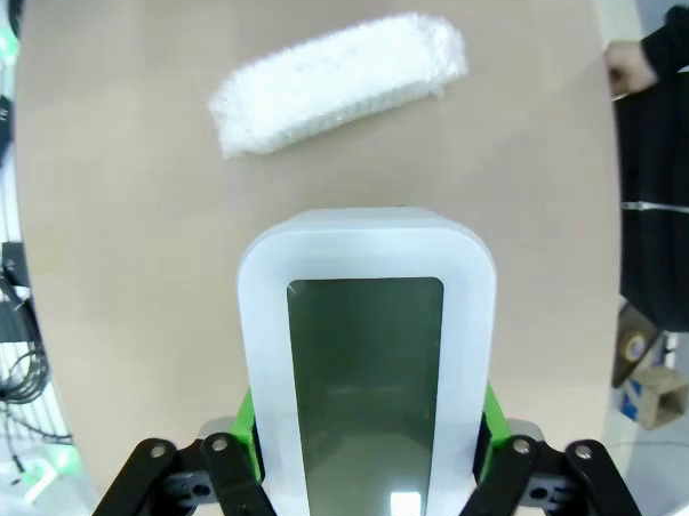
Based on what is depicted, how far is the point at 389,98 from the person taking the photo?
0.282 m

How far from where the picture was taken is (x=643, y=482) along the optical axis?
1.486 meters

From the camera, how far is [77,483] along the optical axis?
492 mm

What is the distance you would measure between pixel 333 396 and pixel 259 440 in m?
0.026

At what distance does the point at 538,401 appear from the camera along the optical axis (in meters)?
0.385

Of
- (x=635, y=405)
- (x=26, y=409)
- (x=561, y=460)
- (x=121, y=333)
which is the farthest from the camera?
(x=635, y=405)

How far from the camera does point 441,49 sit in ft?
0.813

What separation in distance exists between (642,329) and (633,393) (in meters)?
0.278

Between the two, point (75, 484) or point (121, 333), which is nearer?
point (121, 333)

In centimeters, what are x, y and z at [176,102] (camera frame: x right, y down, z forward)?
(-14.2, -13.2, 31.5)

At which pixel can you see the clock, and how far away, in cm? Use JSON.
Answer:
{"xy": [368, 404], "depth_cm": 10.4}

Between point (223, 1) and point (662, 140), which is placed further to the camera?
point (662, 140)

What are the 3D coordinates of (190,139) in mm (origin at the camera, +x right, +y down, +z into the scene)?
(-128, -99, 321)

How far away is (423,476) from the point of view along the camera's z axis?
0.108m

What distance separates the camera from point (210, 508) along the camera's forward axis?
1.230ft

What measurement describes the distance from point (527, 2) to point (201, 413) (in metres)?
0.506

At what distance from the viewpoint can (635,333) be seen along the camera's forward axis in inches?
54.99

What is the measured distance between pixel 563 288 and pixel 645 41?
0.351 m
